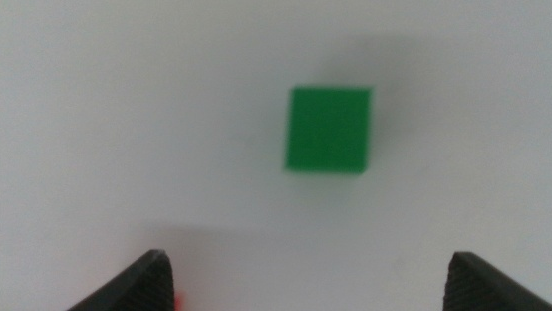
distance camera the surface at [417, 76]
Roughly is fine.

roughly 32 cm

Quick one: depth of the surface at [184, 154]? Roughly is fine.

roughly 33 cm

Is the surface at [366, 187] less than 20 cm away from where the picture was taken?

no

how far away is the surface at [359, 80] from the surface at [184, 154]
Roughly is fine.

roughly 14 cm

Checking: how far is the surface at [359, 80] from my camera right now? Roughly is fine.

roughly 33 cm

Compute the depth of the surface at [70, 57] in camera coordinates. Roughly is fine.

roughly 35 cm

